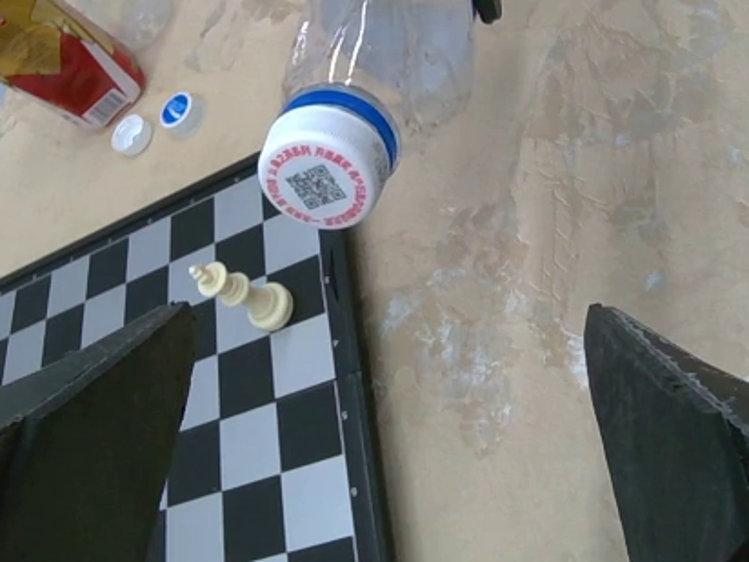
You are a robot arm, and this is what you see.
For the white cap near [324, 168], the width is 3 centimetres.
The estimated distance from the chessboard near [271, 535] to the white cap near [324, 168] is 23 centimetres.
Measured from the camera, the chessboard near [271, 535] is 33 centimetres away.
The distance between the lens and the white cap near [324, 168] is 16 centimetres.
